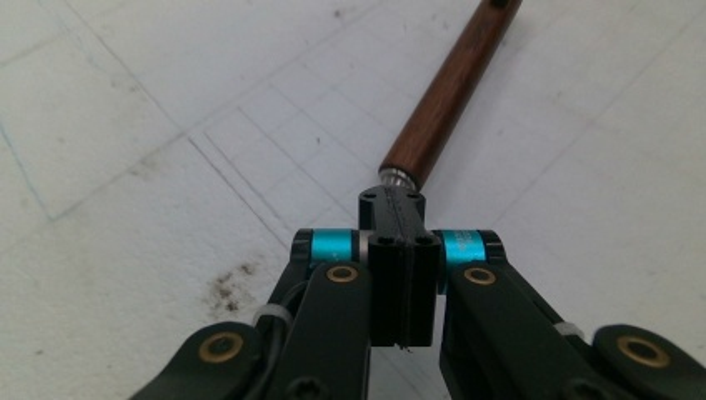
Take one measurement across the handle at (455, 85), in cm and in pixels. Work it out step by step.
True size ≈ 1.7 cm
Opposite edges: (436, 74), (471, 95)
Size in the image = sqrt((471 - 436)^2 + (95 - 74)^2) = 41 px
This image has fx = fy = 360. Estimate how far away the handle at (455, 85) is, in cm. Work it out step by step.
Depth = focal length * true size / size in the image = 360 * 1.7 / 41 = 14.9 cm
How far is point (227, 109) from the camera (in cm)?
16.9
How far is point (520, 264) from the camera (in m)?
0.12
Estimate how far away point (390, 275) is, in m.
0.08
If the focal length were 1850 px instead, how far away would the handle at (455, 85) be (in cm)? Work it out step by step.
Depth = focal length * true size / size in the image = 1850 * 1.7 / 41 = 76.7 cm
